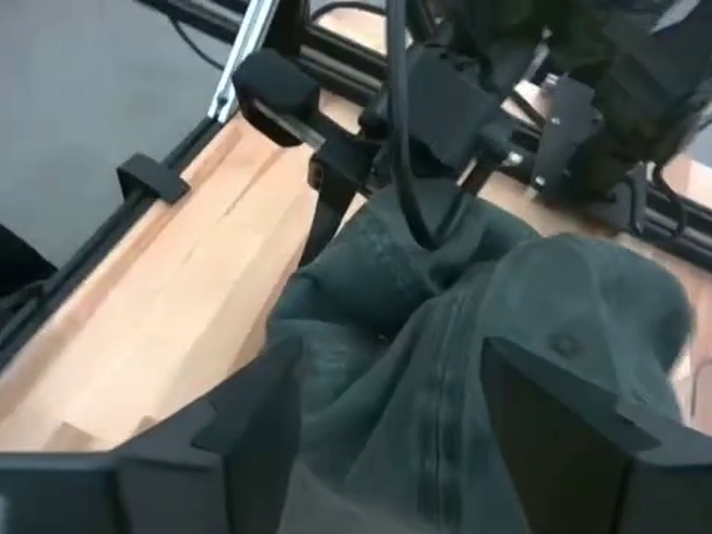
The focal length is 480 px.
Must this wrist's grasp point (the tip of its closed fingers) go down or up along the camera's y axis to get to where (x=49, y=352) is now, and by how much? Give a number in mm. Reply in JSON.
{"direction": "down", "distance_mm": 40}

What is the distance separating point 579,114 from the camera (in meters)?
0.532

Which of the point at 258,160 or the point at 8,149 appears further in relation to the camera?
the point at 8,149

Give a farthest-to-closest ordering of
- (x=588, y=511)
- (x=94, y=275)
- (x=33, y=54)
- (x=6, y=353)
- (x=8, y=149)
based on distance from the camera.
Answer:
(x=33, y=54) → (x=8, y=149) → (x=94, y=275) → (x=6, y=353) → (x=588, y=511)

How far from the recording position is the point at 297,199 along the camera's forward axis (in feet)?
1.460

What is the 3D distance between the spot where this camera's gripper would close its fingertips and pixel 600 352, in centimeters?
6.9

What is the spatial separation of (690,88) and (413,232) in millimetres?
320

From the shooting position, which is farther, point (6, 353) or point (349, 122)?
point (349, 122)

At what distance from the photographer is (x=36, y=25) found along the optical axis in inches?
64.93

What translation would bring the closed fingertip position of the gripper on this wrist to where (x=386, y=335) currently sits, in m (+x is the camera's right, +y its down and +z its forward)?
(0.004, 0.010, 0.092)

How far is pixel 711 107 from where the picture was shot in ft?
1.256

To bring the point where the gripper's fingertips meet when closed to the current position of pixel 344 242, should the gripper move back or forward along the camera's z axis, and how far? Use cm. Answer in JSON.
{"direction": "forward", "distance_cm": 9.4}

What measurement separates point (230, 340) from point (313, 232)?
149 millimetres

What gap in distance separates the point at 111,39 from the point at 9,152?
599mm

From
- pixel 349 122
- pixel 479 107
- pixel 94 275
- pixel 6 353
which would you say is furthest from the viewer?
pixel 349 122

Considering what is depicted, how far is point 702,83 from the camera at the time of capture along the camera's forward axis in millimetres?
369

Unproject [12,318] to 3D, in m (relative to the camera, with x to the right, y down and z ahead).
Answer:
(-0.241, 0.036, 0.330)

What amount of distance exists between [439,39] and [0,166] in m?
1.518

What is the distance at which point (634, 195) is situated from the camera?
1.660ft

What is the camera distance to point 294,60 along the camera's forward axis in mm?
531

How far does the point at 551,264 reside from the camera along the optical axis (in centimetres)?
16.0

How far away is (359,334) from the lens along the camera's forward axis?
7.81 inches

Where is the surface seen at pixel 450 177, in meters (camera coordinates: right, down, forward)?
(0.041, -0.039, 0.211)

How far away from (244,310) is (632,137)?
1.203ft

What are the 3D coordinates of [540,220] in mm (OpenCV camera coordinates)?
(189, -48, 497)

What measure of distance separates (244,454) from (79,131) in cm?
168.5

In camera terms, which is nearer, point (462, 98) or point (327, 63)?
point (462, 98)
